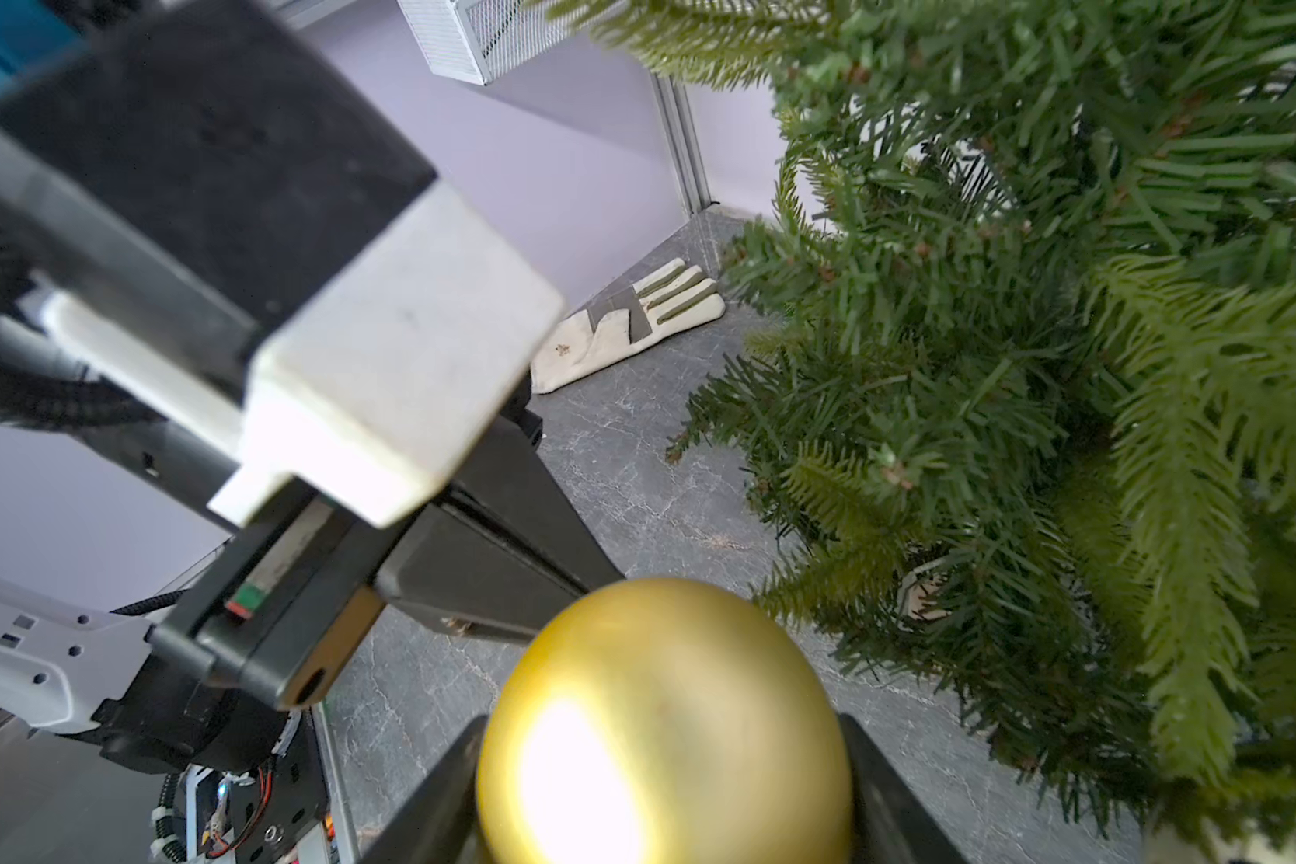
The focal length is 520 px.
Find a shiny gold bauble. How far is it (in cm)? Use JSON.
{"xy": [668, 782], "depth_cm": 6.4}
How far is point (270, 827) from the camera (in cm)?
40.5
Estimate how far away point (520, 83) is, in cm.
62.1
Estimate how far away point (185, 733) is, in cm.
37.5
